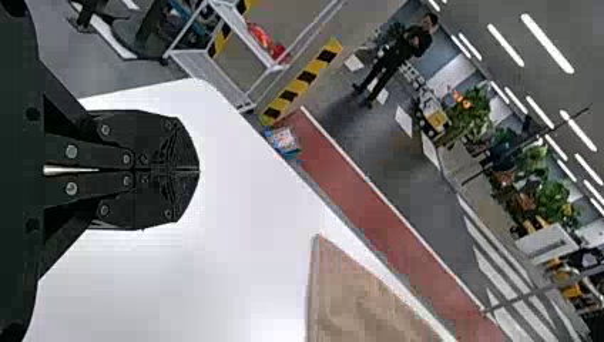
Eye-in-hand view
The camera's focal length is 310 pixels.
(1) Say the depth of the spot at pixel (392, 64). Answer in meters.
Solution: 5.24 metres
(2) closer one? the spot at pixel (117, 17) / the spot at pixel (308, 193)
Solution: The spot at pixel (308, 193)
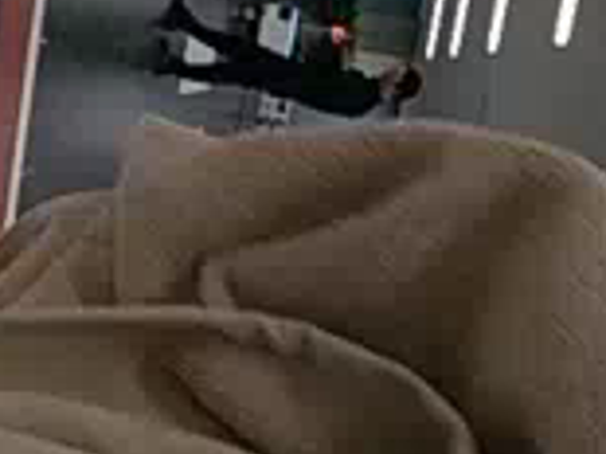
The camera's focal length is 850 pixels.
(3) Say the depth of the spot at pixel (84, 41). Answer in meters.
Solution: 3.69 metres
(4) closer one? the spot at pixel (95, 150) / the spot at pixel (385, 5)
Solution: The spot at pixel (95, 150)
